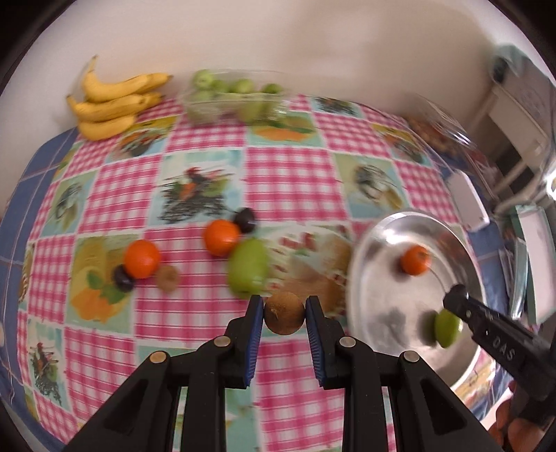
Operator: Tell me if point (304, 317) is nearer to the camera than 170 mm.
A: No
B: Yes
Robot: B
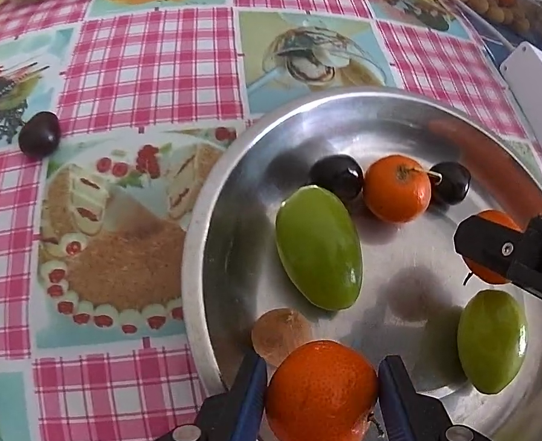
Operator: Tell me if point (139, 99) is nearer to the camera than 300 mm.
A: Yes
B: No
Robot: A
